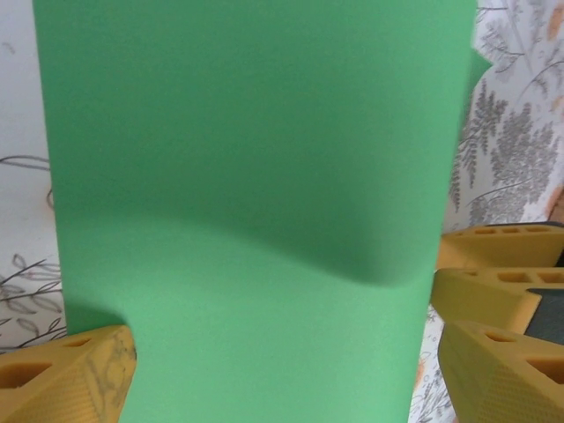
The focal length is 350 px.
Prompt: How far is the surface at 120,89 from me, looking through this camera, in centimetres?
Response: 7.4 cm

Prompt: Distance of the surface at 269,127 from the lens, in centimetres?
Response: 9.9 cm

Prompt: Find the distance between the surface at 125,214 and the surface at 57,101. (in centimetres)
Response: 2.8 cm

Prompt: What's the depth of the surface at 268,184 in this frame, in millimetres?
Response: 104 mm

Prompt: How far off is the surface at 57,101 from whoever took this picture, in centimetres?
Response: 6.9 cm

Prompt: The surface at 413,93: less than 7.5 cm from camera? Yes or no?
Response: no

